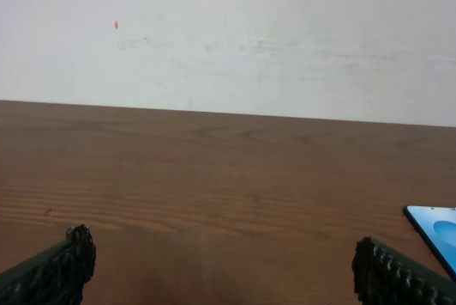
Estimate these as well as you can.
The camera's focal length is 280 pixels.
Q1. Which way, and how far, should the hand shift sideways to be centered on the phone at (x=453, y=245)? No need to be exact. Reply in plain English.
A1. It's 26 cm to the right.

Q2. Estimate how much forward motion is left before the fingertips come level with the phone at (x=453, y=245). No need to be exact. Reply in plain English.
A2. Around 17 cm forward.

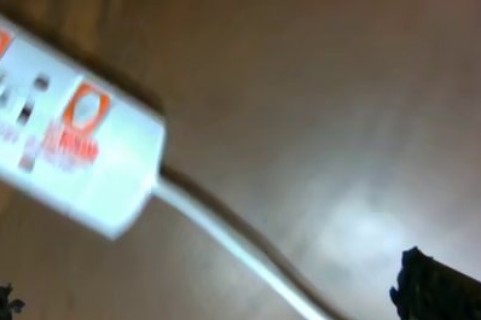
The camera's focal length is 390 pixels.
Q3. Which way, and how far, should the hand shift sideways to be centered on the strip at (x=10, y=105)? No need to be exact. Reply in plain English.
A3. It's 8 cm to the left.

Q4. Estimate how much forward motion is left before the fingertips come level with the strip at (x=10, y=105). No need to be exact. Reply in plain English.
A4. Around 10 cm forward.

